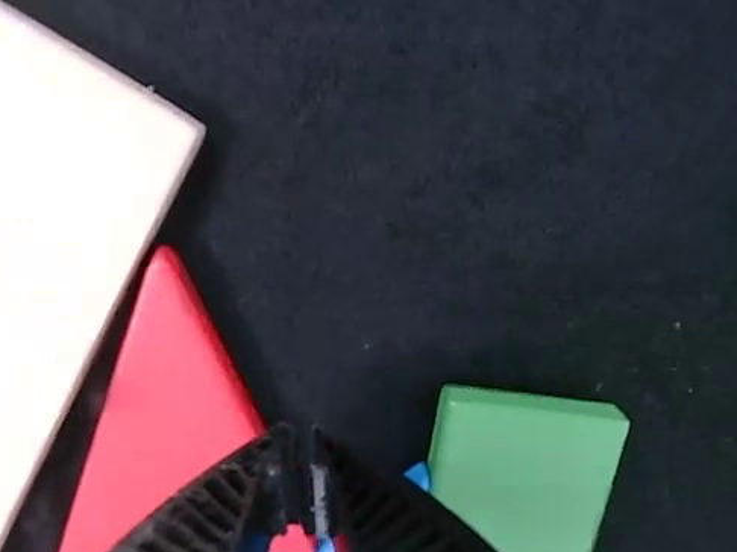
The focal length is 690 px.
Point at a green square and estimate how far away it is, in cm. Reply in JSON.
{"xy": [530, 475], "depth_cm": 13.9}
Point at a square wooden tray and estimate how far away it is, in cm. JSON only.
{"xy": [2, 244], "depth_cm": 12.7}
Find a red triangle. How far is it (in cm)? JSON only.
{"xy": [153, 440], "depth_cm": 14.3}
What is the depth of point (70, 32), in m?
0.116
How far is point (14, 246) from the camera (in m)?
0.127
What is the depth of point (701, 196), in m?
0.130
